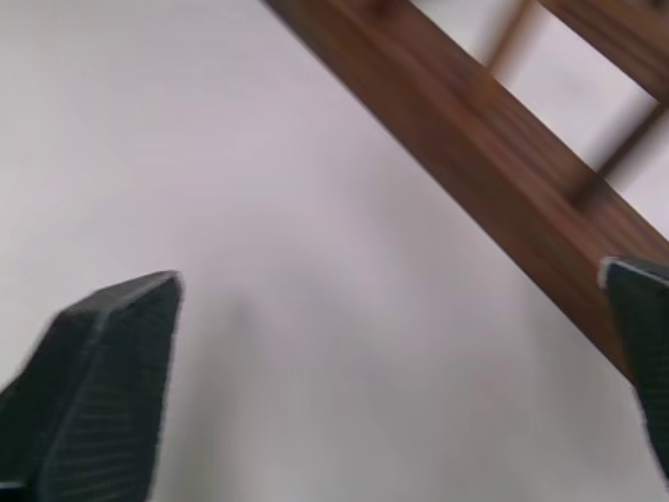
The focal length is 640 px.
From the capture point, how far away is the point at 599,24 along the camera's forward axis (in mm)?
216

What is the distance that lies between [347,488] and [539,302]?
2.74 inches

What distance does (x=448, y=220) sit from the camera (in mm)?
167

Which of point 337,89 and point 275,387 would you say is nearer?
point 275,387

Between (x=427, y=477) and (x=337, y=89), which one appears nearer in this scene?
(x=427, y=477)

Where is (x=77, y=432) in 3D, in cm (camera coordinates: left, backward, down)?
(2.6, -6.4, 1.8)

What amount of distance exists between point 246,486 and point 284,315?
0.037 metres

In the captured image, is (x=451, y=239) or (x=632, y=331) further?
(x=451, y=239)

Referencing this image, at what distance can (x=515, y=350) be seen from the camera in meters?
0.148

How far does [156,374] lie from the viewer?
89 mm

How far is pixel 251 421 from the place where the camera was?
122 millimetres

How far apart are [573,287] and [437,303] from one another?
1.29 inches

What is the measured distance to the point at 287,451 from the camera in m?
0.121

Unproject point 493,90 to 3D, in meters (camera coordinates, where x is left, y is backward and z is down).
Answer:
(-0.042, -0.168, -0.043)

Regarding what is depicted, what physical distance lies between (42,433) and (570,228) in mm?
124

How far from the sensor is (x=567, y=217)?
151mm

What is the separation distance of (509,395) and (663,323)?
0.194ft

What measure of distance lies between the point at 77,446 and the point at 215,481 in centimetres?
5.5

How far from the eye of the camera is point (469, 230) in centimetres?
16.6

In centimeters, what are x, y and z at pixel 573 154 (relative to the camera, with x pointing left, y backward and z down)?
(-6.1, -16.2, -2.5)

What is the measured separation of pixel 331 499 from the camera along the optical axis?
0.390 feet
